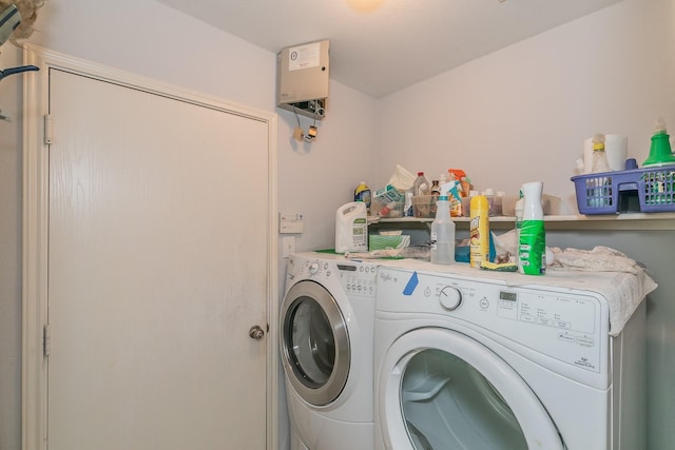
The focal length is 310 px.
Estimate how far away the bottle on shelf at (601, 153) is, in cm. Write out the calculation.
Edge pixels: (600, 133), (600, 172)
True size ~ 14.2 cm
Size in the image = 172 - 133 = 39 px
Depth = focal length * true size / size in the image = 310 * 14.2 / 39 = 112.9 cm
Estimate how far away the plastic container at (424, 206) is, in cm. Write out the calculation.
Edge pixels: (412, 199), (437, 199)
True size ~ 13.8 cm
Size in the image = 437 - 412 = 25 px
Depth = focal length * true size / size in the image = 310 * 13.8 / 25 = 171.1 cm
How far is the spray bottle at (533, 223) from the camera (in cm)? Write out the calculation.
Edge pixels: (532, 182), (532, 275)
True size ~ 28.4 cm
Size in the image = 275 - 182 = 93 px
Depth = focal length * true size / size in the image = 310 * 28.4 / 93 = 94.7 cm
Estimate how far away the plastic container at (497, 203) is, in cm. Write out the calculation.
Edge pixels: (496, 191), (496, 216)
True size ~ 11.7 cm
Size in the image = 216 - 191 = 25 px
Depth = focal length * true size / size in the image = 310 * 11.7 / 25 = 145.1 cm
